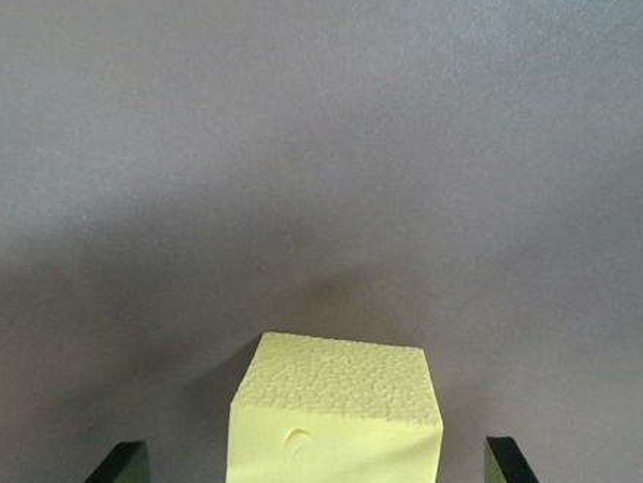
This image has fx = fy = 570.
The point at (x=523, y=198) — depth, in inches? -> approx. 8 in
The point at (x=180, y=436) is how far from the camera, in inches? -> approx. 9 in
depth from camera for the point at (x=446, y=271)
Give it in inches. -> approx. 8 in
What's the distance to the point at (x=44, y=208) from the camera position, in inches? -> approx. 8 in
